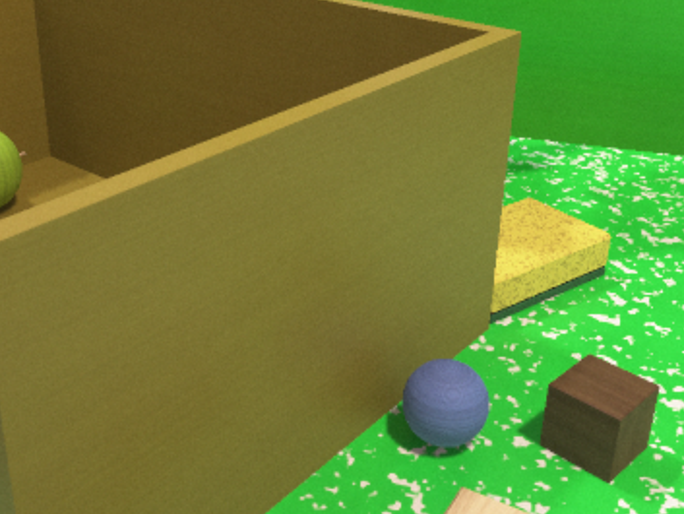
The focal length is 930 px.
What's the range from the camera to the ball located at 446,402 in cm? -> 41.8cm.
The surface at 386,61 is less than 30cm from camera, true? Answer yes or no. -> No.
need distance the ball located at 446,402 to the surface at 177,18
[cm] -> 30.9cm.
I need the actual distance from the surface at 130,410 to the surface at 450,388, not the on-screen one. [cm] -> 16.2cm.
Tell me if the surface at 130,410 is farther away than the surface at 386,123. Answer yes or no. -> No.
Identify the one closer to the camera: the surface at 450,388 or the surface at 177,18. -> The surface at 450,388.
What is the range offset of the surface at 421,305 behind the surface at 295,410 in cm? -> 6.3cm.
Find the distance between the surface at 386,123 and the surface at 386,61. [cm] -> 12.4cm.
